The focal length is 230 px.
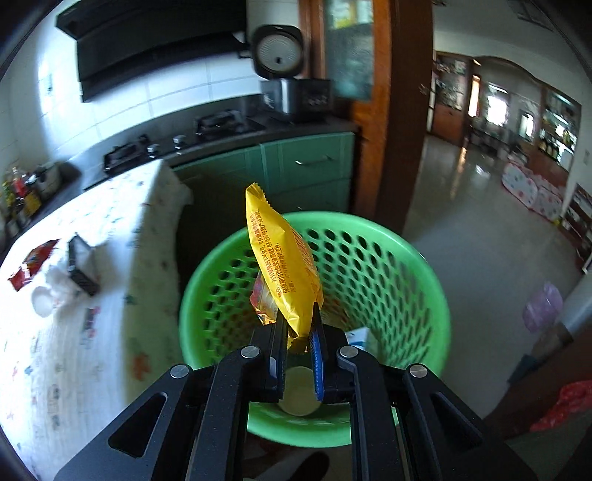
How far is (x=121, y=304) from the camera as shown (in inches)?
7.28

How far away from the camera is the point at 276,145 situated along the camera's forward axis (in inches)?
29.18

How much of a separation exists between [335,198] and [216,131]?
60.3 centimetres

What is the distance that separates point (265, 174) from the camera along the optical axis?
2.624 ft

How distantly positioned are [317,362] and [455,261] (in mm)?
1569

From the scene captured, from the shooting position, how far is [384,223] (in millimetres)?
1074

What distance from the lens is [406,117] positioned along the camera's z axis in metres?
0.717

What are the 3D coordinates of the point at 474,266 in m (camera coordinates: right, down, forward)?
(1.213, 0.097, 1.191)

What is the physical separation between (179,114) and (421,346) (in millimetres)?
1300

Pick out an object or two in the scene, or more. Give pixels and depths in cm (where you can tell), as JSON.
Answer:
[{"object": "red wrapper", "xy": [33, 264]}, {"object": "green perforated basket", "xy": [407, 259], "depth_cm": 25.1}]

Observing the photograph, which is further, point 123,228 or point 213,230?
point 213,230

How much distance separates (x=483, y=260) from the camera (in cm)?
122.0

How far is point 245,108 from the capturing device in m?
1.034

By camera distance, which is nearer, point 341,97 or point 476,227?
point 341,97

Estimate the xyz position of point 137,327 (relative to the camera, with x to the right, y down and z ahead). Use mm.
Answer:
(-163, 78, 185)

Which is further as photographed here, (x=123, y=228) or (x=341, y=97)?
(x=341, y=97)

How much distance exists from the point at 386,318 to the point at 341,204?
814 mm

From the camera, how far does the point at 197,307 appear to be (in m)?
0.214
